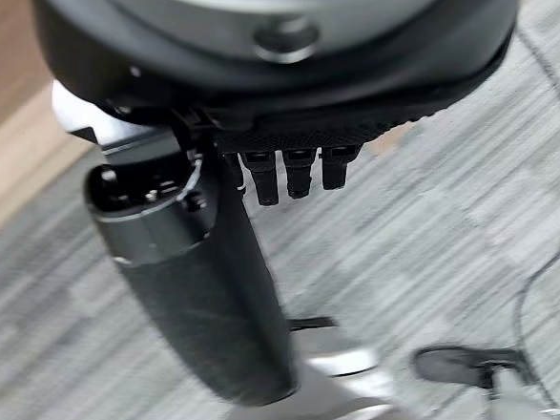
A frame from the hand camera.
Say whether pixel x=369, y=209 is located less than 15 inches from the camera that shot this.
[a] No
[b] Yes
a
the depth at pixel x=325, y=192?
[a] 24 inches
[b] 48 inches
a
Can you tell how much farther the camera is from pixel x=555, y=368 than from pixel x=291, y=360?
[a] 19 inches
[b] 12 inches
a
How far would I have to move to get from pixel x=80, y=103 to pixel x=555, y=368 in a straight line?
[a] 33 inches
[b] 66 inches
a
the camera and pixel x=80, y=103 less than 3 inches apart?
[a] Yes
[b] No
a
